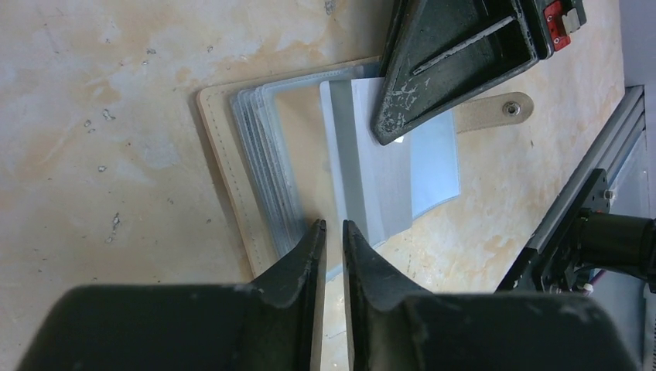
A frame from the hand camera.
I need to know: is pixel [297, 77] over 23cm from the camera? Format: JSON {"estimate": false}
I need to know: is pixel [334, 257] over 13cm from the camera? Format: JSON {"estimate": true}
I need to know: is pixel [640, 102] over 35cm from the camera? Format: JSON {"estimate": true}
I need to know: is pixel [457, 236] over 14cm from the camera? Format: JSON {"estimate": true}
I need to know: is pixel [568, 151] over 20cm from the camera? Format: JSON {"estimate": true}
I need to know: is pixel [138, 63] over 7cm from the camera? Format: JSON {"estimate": true}
